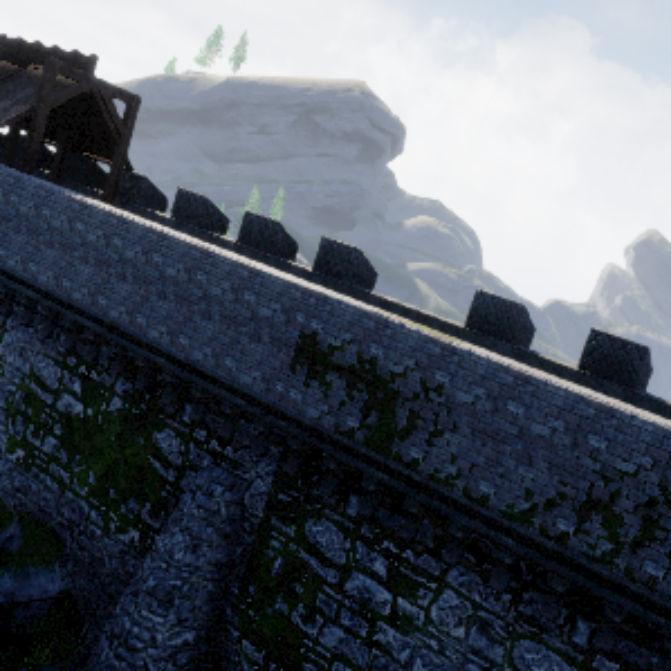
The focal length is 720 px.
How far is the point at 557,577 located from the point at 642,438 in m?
2.75

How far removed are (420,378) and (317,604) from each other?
538 centimetres

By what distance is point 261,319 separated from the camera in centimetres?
1540

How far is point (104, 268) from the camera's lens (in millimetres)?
18475

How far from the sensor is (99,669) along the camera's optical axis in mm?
15659

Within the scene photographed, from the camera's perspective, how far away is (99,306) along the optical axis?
18.5m

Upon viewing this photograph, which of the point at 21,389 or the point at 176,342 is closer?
the point at 176,342

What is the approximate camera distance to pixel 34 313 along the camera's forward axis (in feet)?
68.5

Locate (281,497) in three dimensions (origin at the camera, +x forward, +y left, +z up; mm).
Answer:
(15373, 1086, -3488)

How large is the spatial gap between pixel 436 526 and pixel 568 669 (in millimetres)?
3361

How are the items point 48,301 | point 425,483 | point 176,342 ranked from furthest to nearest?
1. point 48,301
2. point 176,342
3. point 425,483

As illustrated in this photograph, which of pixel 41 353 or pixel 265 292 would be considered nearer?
pixel 265 292

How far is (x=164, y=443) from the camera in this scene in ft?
57.6

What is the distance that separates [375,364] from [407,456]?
1.85m

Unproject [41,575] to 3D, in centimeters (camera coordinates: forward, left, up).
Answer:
(1655, 643, -539)

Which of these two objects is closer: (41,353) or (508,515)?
(508,515)

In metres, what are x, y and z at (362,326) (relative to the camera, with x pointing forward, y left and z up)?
(13.88, -0.57, 0.13)

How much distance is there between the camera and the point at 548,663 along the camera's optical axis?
11683mm

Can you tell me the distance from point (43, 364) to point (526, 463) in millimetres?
14144

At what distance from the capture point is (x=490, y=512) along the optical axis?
1197 centimetres

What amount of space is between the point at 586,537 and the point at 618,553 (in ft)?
1.77

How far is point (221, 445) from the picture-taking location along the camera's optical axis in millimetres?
16502

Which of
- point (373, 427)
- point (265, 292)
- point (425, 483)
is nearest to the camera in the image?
point (425, 483)
